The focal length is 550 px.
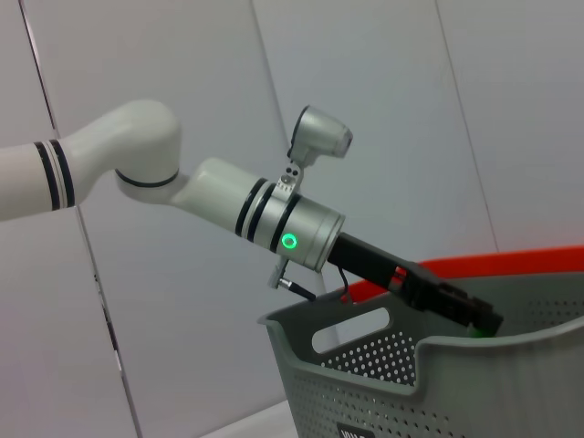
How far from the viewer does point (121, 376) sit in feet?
2.75

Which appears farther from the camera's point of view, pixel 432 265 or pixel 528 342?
pixel 432 265

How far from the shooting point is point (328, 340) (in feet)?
3.27

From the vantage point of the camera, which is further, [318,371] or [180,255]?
[180,255]

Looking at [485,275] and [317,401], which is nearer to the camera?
[317,401]

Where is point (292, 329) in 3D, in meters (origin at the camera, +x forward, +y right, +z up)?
(0.623, -0.006, -0.123)

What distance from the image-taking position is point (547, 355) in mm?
301

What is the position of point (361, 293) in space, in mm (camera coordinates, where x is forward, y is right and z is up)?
(678, 79, -89)

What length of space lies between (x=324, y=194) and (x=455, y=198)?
0.901 feet

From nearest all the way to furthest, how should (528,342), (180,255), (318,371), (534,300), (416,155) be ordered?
(528,342) → (318,371) → (534,300) → (416,155) → (180,255)

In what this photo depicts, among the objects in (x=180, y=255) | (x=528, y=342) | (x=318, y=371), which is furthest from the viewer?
(x=180, y=255)

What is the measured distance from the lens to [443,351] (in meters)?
0.33

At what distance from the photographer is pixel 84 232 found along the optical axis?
2.733ft

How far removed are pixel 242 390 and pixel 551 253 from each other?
1.812 ft

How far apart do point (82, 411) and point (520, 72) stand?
73.2 centimetres

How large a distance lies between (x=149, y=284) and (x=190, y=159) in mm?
212

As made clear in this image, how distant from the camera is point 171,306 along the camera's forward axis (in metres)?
0.88

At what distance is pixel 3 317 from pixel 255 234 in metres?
0.47

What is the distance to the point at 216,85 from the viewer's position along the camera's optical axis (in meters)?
0.94

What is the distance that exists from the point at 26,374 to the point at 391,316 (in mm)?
518

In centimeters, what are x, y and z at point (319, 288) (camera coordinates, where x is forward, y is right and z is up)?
(98.9, 4.0, -12.1)

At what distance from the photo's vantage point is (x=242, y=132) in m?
0.95

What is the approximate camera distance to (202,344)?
892 millimetres
